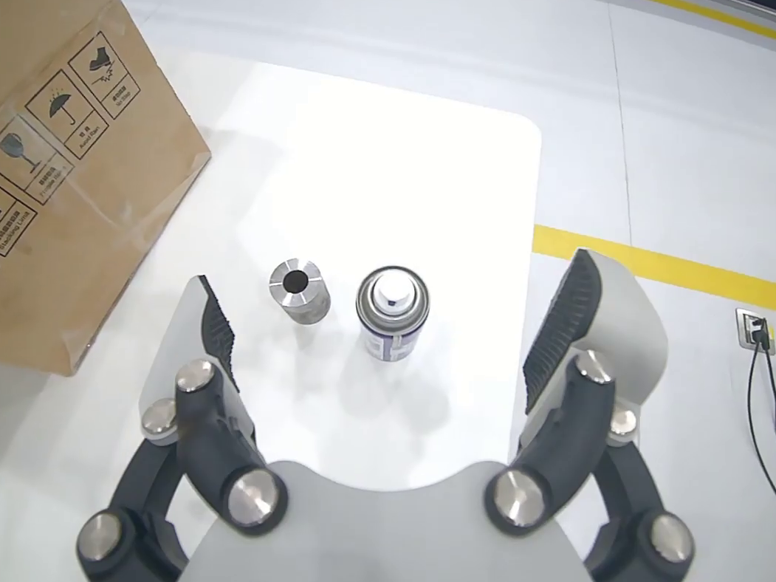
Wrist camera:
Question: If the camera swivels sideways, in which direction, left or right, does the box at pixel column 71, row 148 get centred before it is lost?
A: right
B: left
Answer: B: left

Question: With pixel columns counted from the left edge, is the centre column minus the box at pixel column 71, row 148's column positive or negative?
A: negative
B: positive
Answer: B: positive

